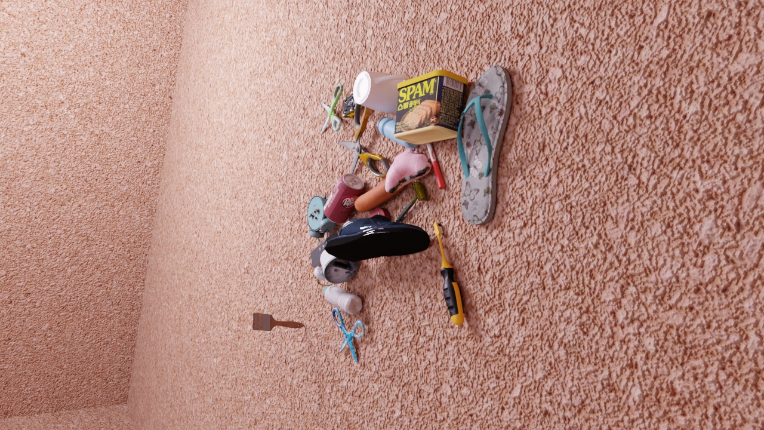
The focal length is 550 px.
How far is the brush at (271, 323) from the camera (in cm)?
142.2
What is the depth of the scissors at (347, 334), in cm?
125.0
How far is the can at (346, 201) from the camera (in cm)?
126.3
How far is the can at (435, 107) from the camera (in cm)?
100.8
